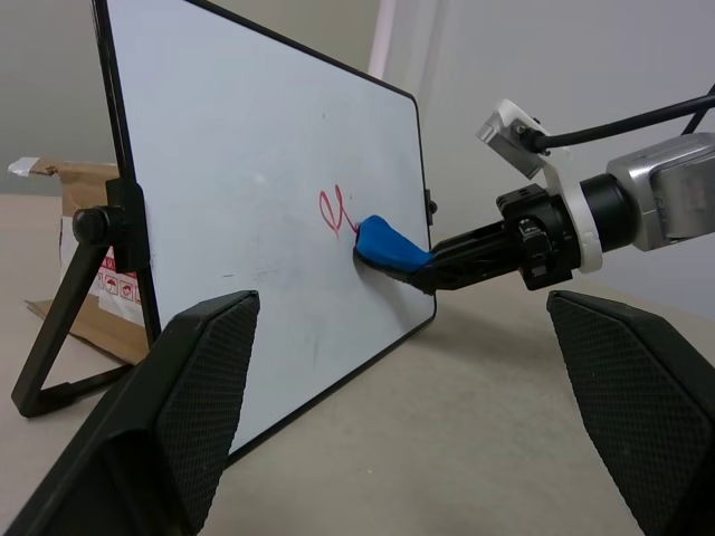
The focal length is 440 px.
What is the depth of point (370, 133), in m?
0.33
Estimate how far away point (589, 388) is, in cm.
8.8
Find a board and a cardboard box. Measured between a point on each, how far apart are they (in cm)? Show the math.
Board: at (259, 145), depth ≈ 23.6 cm
Cardboard box: at (107, 323), depth ≈ 26.5 cm
Offset across the image ≈ 14.0 cm
Depth offset = 26.5 − 23.6 = 2.9 cm
Straight-line distance = √(offset across the image² + depth offset²) = √(14.0² + 2.9²) = 14.3 cm
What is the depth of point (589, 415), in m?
0.09
